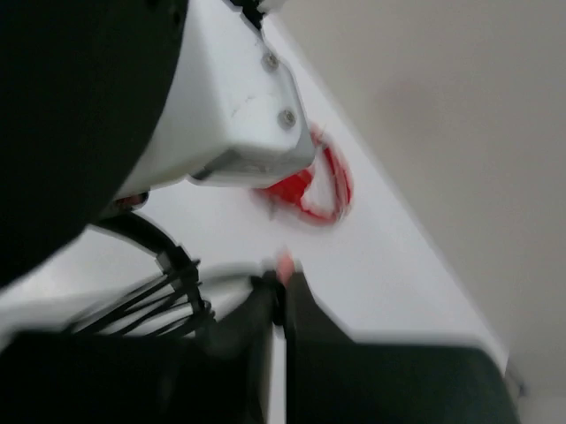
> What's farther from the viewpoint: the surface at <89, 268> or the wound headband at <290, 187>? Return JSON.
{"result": "wound headband at <290, 187>"}
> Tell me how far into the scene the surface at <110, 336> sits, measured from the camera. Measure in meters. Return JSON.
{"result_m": 0.03}
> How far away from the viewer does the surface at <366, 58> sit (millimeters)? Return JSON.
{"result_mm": 654}
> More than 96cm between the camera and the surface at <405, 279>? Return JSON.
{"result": false}
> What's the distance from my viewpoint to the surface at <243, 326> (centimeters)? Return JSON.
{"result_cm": 7}
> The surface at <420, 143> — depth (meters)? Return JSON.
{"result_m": 0.67}
